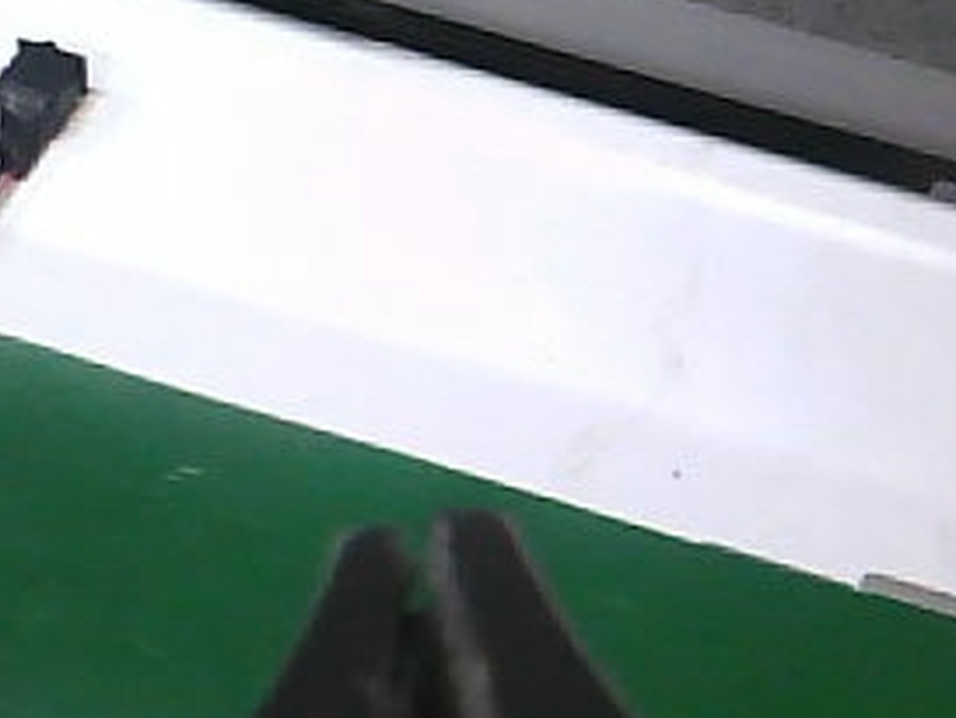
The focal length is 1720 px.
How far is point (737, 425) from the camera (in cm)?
44.8
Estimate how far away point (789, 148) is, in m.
0.517
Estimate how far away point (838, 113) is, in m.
0.504
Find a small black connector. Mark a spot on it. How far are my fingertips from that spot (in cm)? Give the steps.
Where the fingertips would meet: at (453, 661), depth ≈ 11.7 cm
Small black connector: at (43, 85), depth ≈ 48.8 cm
Ahead = object depth − fingertip depth = 48.8 − 11.7 = 37.1 cm
Right of the fingertips ≈ -10.6 cm
Down from the fingertips ≈ -6.1 cm
Straight-line distance = √(ahead² + right² + down²) = √(37.1² + (-10.6)² + (-6.1)²) = 39.1 cm
